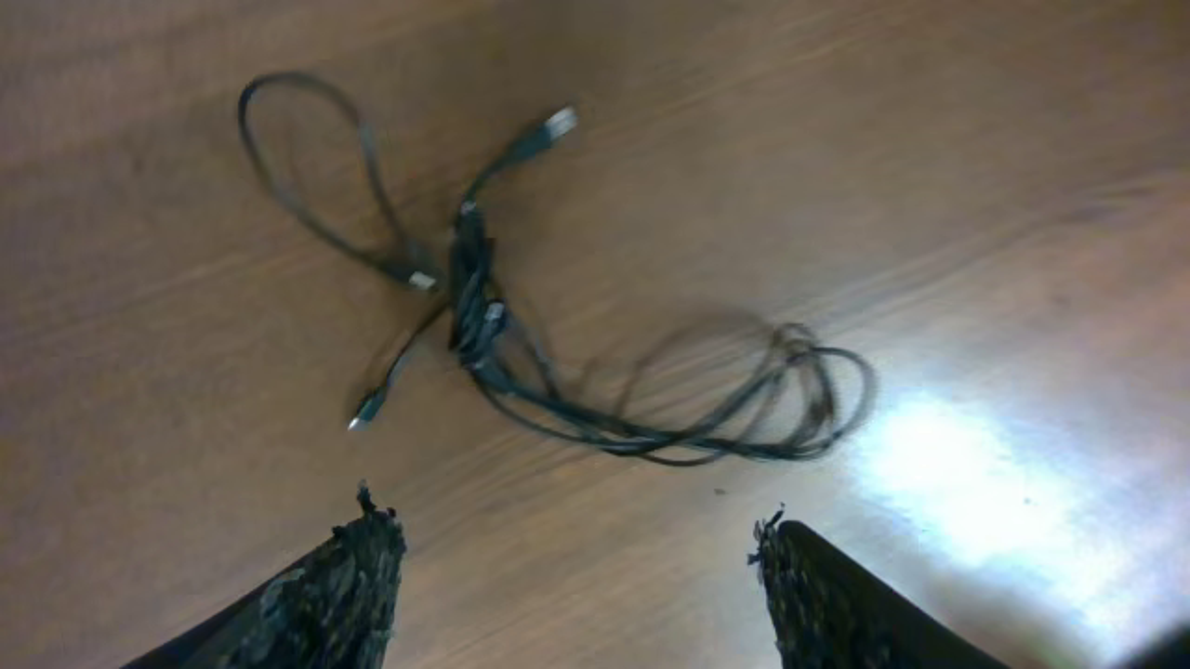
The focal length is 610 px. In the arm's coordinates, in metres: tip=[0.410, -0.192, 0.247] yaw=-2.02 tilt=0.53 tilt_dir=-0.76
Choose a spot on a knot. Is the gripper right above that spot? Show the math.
Knot: pixel (471, 279)
Spot straight below the gripper: (514, 411)
Offset right in the image: about -0.026 m
Offset up in the image: about 0.075 m
Image right, in the arm's axes = (cos(yaw), sin(yaw)) = (cos(-2.02), sin(-2.02)) = (-0.434, -0.901)
Image up, in the arm's axes = (-sin(yaw), cos(yaw)) = (0.901, -0.434)
Move = offset right * image right + offset up * image up = -0.026 * (-0.434, -0.901) + 0.075 * (0.901, -0.434) = (0.079, -0.009) m
New position = tip + move = (0.410, -0.192) + (0.079, -0.009) = (0.489, -0.201) m
Length of the move = sqrt(0.079^2 + (-0.009)^2) = 0.080 m
Lined up (within 0.02 m)? 0.080 >= 0.02, so no
